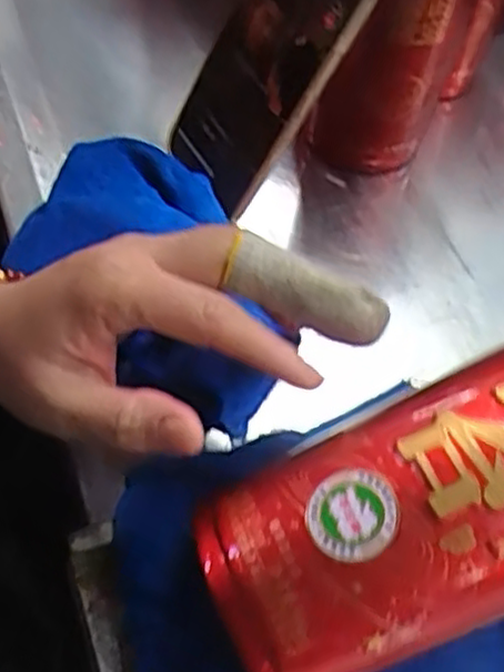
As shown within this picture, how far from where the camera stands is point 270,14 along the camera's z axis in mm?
377

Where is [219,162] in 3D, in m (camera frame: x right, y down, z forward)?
(-0.018, -0.097, 0.429)

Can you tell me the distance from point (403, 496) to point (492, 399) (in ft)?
0.143

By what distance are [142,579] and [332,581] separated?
3.89 inches

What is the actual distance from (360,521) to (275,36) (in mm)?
248

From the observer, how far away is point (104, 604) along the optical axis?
0.308 meters

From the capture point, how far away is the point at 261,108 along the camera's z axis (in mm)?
394

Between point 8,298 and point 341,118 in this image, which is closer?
point 8,298

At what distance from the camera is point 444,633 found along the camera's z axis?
0.830ft

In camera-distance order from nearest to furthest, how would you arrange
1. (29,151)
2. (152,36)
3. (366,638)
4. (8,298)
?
(366,638)
(8,298)
(29,151)
(152,36)

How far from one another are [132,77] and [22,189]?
0.110 metres

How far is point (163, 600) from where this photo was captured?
29.9 cm

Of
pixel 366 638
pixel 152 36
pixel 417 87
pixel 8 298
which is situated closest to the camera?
pixel 366 638

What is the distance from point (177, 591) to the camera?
0.974ft

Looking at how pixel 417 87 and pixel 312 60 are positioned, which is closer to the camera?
pixel 312 60

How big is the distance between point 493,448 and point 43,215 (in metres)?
0.258

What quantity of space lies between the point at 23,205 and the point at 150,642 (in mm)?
240

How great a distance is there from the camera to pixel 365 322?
0.285 meters

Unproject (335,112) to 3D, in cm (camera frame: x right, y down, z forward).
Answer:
(4.7, -12.4, 42.6)

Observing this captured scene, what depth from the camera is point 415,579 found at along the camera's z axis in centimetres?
23.6

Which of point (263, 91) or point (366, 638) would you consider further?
point (263, 91)

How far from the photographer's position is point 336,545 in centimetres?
23.8

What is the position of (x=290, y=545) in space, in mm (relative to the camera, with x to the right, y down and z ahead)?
(12, 66, 242)
